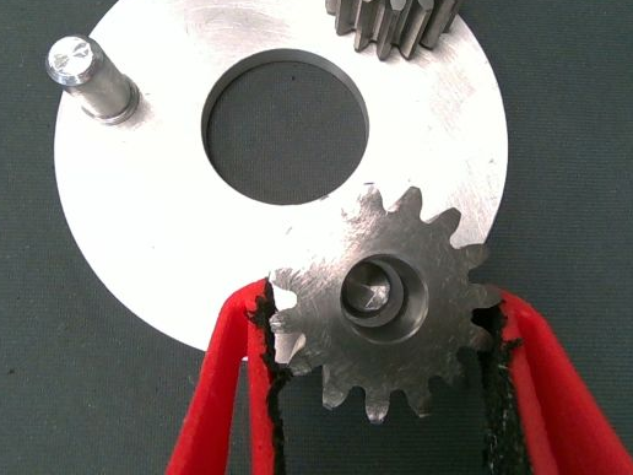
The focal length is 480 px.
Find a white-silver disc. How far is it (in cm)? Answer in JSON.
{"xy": [167, 235], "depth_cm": 13.4}
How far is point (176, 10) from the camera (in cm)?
14.6
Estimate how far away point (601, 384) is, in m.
0.137
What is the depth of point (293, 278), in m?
0.079
